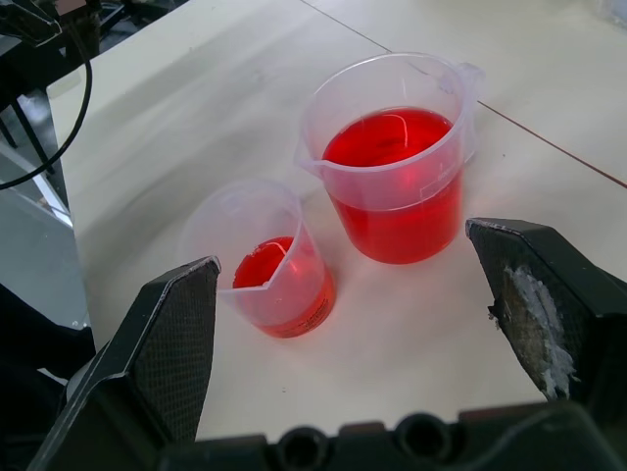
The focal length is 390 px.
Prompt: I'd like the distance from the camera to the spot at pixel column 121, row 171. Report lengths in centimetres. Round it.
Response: 41 centimetres.

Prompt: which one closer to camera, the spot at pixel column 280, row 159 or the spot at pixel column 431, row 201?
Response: The spot at pixel column 431, row 201.

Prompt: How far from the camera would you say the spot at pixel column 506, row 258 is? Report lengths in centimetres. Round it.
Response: 8 centimetres.

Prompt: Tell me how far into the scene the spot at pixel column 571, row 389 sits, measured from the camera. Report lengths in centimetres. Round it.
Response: 6 centimetres.

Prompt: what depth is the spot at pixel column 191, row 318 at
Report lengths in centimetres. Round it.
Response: 8 centimetres.

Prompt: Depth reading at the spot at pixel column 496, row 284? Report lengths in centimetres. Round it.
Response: 9 centimetres.

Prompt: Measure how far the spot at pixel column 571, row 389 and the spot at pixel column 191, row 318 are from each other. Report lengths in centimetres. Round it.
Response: 7 centimetres.

